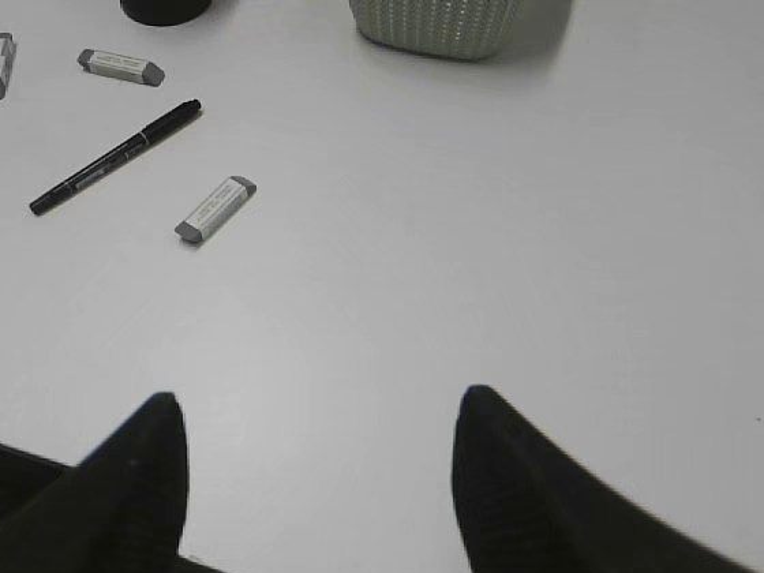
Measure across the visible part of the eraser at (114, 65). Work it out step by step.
Physical size: about 6.6 cm
Edges: (78, 58), (163, 76)
Size in pixels = sqrt((163 - 78)^2 + (76 - 58)^2) = 87 px
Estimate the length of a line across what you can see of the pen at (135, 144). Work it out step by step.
Physical size: about 13.7 cm
Edges: (33, 212), (199, 103)
Size in pixels = sqrt((199 - 33)^2 + (212 - 103)^2) = 199 px
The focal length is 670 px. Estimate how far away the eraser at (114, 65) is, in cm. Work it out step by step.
Distance = focal length * physical size / size in pixels = 670 * 6.6 / 87 = 50.8 cm
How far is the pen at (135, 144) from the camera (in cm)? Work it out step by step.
Distance = focal length * physical size / size in pixels = 670 * 13.7 / 199 = 46.1 cm
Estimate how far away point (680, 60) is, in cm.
50.8
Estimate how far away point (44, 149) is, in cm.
46.8
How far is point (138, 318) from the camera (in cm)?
39.6
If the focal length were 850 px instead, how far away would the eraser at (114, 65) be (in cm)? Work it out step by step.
Distance = focal length * physical size / size in pixels = 850 * 6.6 / 87 = 64.5 cm
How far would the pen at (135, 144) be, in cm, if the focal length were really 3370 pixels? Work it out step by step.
Distance = focal length * physical size / size in pixels = 3370 * 13.7 / 199 = 232.0 cm
